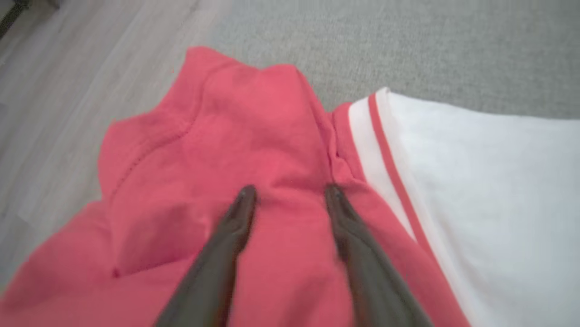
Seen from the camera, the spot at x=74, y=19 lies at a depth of 0.870 metres.
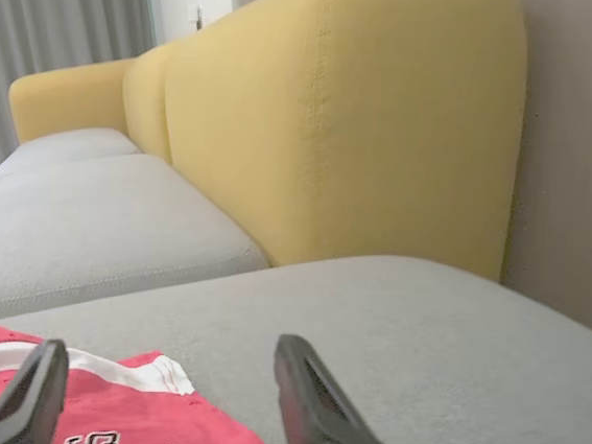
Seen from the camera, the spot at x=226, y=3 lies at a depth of 1.953 metres.
